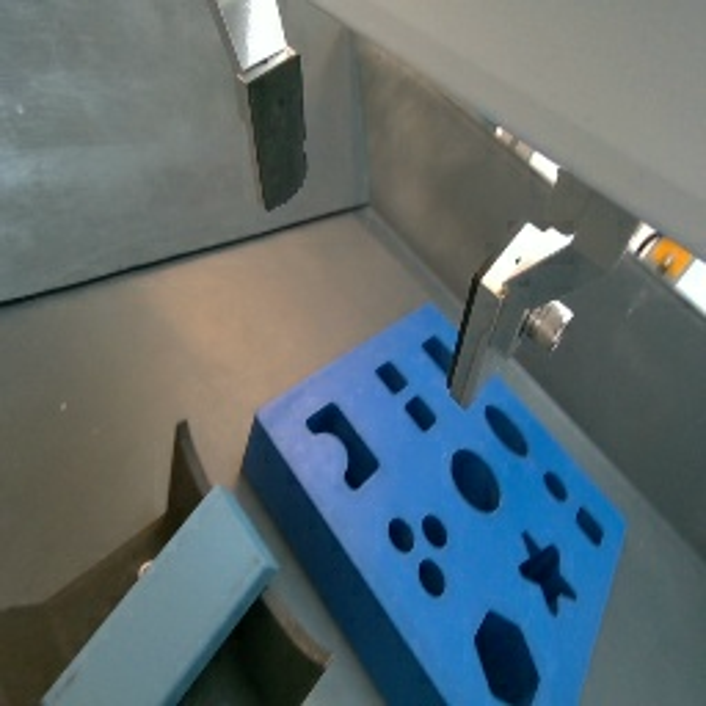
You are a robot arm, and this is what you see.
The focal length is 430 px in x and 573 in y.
| the point at x=343, y=75 depth | 58.4 centimeters |
| the point at x=166, y=354 distance to camera | 35.0 centimeters |
| the point at x=528, y=586 camera range | 28.8 centimeters |
| distance camera to the point at x=417, y=404 | 35.8 centimeters |
| distance from camera to the point at x=136, y=489 | 28.1 centimeters |
